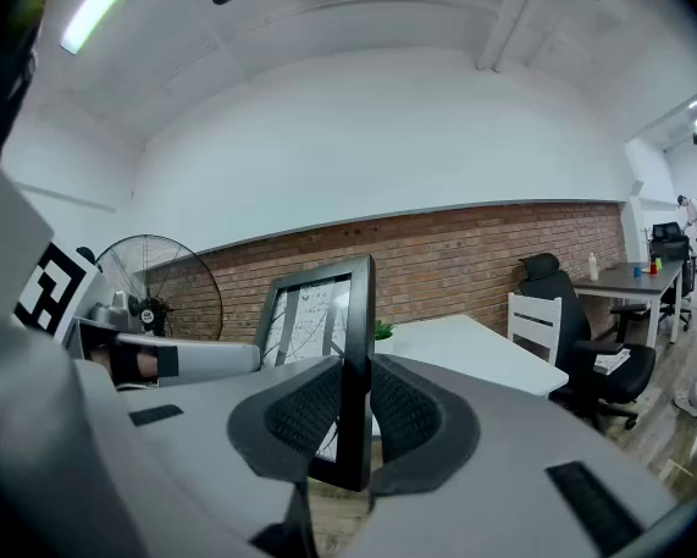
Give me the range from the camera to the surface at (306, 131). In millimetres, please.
~1051 mm.
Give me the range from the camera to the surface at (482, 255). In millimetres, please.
~1066 mm.
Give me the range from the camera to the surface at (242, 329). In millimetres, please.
~1328 mm.
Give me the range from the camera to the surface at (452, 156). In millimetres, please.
~941 mm.
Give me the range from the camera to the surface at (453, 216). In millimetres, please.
~1084 mm.
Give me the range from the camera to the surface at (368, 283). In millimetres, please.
~134 mm.
